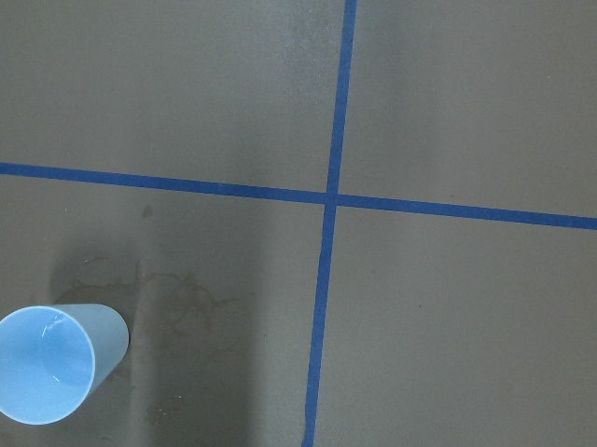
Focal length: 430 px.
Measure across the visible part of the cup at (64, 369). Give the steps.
Physical span ≈ 7.4 cm
Edges: (64, 304), (64, 417)
Span in the image = 417 - 304 = 113 px
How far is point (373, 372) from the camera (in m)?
0.360
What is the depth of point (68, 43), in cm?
37.1
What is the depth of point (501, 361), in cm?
35.9
